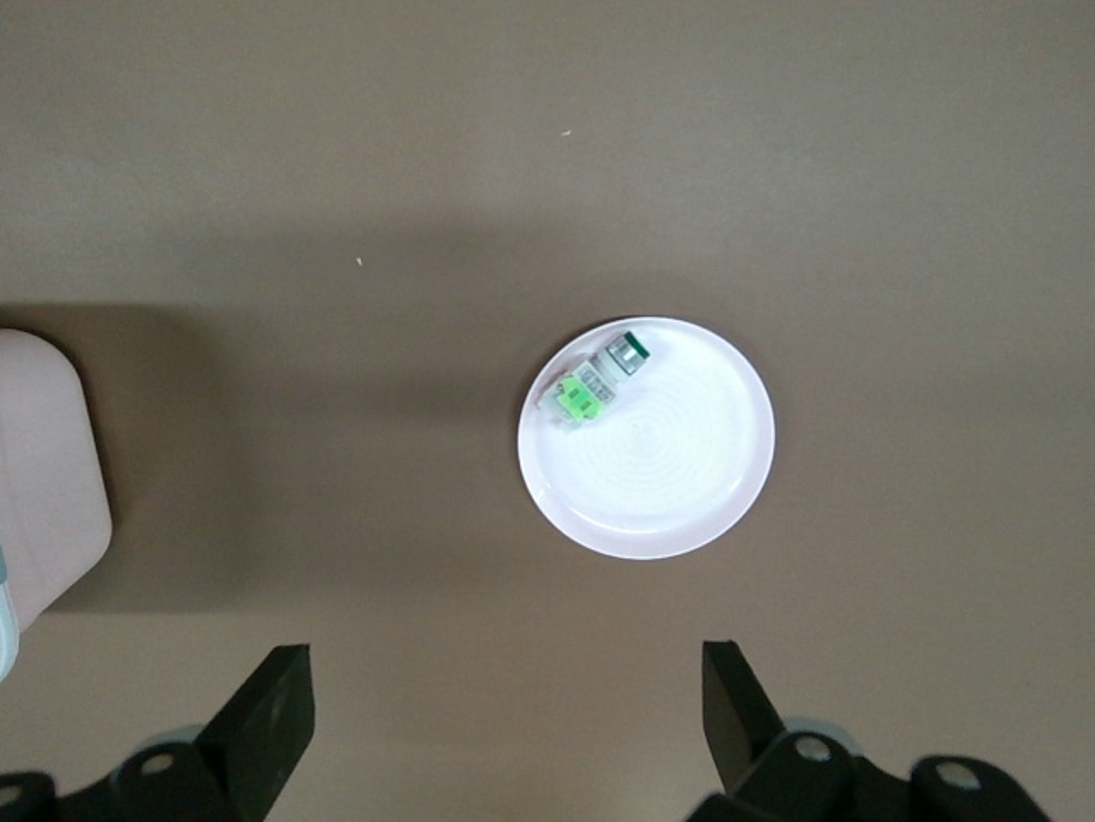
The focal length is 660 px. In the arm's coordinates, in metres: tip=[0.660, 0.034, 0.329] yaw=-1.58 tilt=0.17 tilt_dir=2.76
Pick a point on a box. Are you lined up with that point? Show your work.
Box: at (41, 480)
Where the gripper would land: (558, 376)
Error right in the picture: about -0.338 m
Error up in the picture: about -0.053 m
Picture right, in the arm's axes = (cos(yaw), sin(yaw)) = (cos(-1.58), sin(-1.58)) = (-0.009, -1.000)
Picture up, in the arm's axes = (-sin(yaw), cos(yaw)) = (1.000, -0.009)
Move = error right * picture right + error up * picture up = -0.338 * (-0.009, -1.000) + (-0.053) * (1.000, -0.009) = (-0.050, 0.338) m
New position = tip + move = (0.660, 0.034) + (-0.050, 0.338) = (0.610, 0.372) m
Distance to move = sqrt((-0.050)^2 + 0.338^2) = 0.342 m
Lined up (within 0.02 m)? 0.342 >= 0.02, so no
